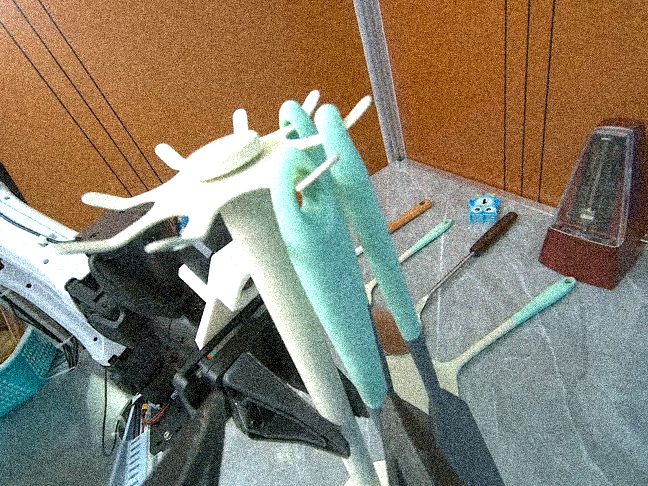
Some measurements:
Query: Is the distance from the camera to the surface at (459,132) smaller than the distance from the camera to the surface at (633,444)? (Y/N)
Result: N.
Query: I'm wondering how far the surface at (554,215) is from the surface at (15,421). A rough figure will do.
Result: 1118 mm.
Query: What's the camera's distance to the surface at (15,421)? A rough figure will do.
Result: 632 mm.
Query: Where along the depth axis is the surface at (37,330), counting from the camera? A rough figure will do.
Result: 659 mm.
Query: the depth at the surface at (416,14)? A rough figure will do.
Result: 647 mm.
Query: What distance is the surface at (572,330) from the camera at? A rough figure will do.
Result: 423 mm.
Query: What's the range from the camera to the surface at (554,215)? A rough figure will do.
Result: 468 mm.
